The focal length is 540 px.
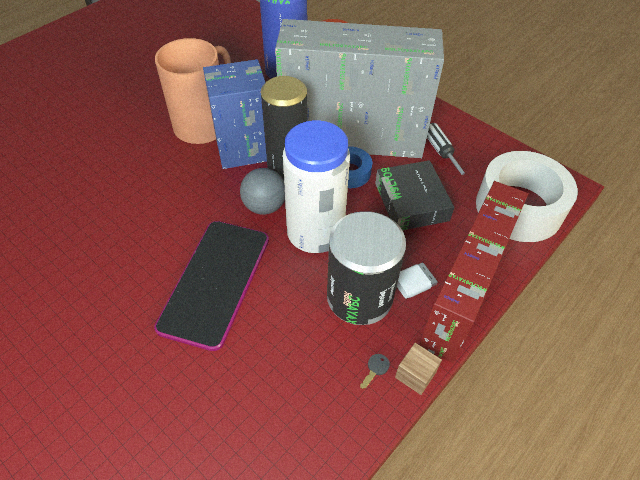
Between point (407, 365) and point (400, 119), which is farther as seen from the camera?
point (400, 119)

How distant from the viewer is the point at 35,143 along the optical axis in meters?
0.750

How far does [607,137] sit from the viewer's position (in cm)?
215.5

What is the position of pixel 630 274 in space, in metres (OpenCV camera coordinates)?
(1.008, 0.112, 1.763)

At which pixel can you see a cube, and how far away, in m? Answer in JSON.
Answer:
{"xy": [418, 368], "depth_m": 0.526}

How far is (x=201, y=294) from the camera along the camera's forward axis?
599 mm

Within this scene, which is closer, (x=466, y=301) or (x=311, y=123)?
(x=466, y=301)

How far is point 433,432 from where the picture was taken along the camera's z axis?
1450mm

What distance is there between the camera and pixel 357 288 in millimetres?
526

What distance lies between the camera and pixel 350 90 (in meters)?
0.664

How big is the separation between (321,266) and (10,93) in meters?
0.559

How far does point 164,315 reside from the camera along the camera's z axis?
0.583 metres

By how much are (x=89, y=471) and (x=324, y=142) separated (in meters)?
0.378

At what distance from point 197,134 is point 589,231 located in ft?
5.168

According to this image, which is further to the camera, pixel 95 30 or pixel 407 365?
pixel 95 30

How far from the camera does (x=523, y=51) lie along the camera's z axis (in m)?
2.498

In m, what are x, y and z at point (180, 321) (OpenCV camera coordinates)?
(-0.149, 0.087, 0.579)

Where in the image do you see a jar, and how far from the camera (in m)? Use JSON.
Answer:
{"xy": [315, 183], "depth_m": 0.542}

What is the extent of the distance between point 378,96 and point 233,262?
268 mm
